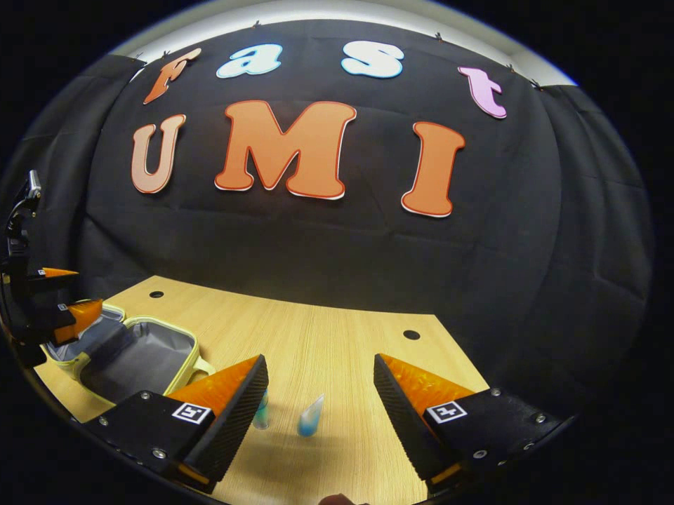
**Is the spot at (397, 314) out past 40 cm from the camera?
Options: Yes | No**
Yes

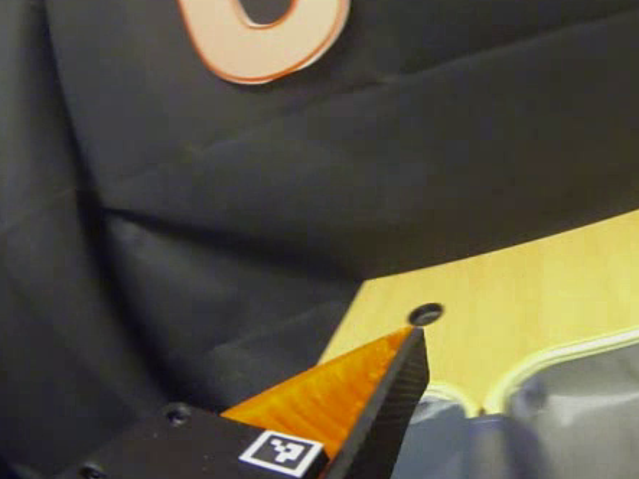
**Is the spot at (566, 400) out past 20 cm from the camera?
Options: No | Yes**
Yes

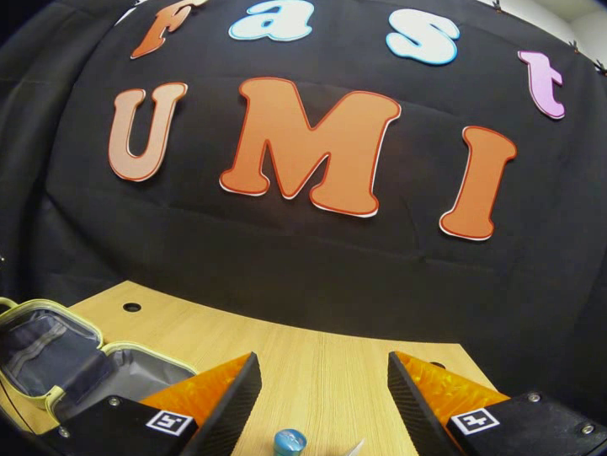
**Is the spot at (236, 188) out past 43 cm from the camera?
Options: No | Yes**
Yes

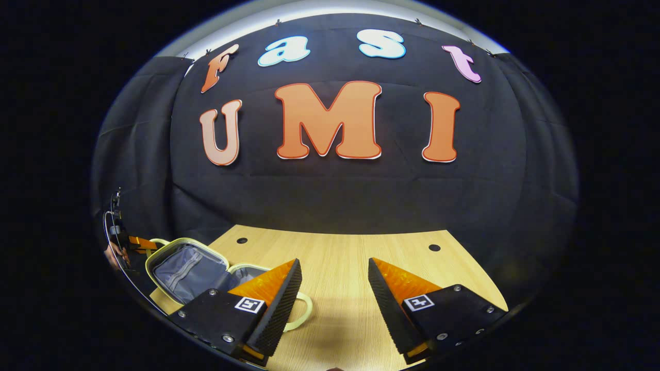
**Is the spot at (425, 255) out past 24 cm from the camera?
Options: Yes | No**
Yes

